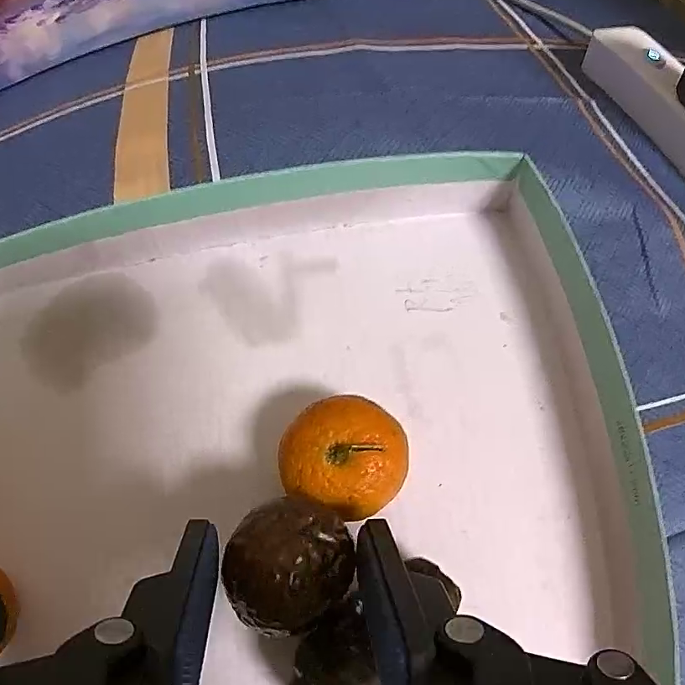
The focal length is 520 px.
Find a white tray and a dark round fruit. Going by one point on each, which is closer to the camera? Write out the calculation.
White tray: pixel (554, 230), depth: about 15.1 cm
Dark round fruit: pixel (288, 565), depth: about 10.4 cm
Comparison: 10.4 < 15.1
Closer: dark round fruit
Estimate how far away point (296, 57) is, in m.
0.231
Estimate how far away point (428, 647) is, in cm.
7.3
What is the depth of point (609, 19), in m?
0.234
